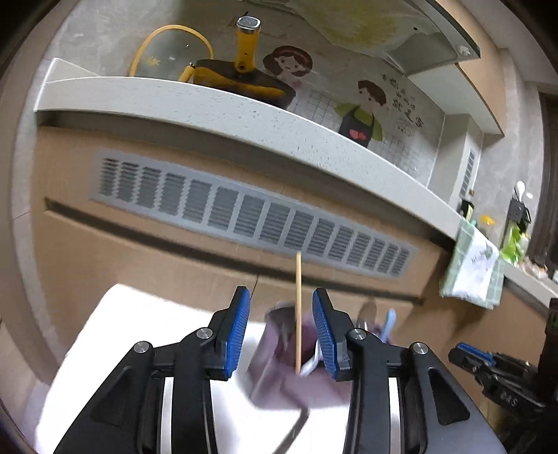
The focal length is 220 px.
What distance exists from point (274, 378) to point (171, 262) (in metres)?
0.223

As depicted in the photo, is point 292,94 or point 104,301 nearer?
point 104,301

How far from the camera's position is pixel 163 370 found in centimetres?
6.3

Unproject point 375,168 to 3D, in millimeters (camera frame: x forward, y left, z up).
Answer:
(274, -136, 97)

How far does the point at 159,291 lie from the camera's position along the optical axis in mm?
307

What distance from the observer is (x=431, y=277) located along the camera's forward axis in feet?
1.361

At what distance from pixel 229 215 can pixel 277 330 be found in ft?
0.528

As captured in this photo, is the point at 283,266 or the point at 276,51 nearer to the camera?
the point at 283,266

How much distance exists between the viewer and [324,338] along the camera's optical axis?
0.089m

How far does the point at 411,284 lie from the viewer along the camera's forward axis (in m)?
0.404

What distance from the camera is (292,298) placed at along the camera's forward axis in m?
0.354

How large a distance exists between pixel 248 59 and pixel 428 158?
1.065 meters

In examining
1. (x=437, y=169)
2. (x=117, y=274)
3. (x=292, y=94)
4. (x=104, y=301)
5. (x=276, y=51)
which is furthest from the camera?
(x=437, y=169)

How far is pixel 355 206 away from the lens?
31.5cm

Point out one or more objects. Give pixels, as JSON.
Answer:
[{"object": "wooden chopstick", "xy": [298, 311]}]

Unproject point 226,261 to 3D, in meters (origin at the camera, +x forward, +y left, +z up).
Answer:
(0.315, 0.080, -0.038)

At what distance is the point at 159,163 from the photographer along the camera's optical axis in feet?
0.798

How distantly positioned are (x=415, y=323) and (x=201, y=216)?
22.94 inches
